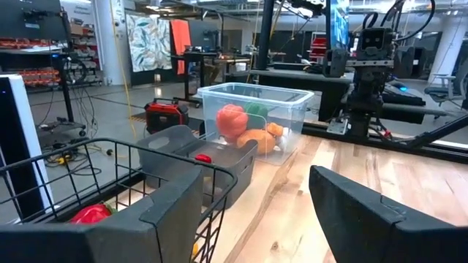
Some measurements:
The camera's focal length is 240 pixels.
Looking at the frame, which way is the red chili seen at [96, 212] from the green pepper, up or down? Down.
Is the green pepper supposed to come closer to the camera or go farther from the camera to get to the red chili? Closer.
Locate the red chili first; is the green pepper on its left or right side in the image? Right.
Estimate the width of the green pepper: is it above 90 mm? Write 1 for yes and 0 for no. 0
